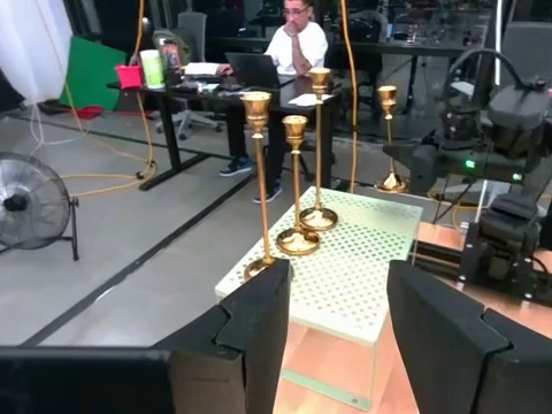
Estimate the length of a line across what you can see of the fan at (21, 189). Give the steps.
Physical span ≈ 52.4 cm
Opposite edges: (21, 155), (21, 248)
Span in the image = 248 − 155 = 93 px
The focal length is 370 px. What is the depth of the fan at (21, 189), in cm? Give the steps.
Distance = focal length × physical span ÷ span in the image = 370 × 52.4 ÷ 93 = 208.5 cm
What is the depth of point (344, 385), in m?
0.514
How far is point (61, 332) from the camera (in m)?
1.681
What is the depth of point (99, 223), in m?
2.486
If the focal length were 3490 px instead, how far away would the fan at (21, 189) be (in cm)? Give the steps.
Distance = focal length × physical span ÷ span in the image = 3490 × 52.4 ÷ 93 = 1966.4 cm
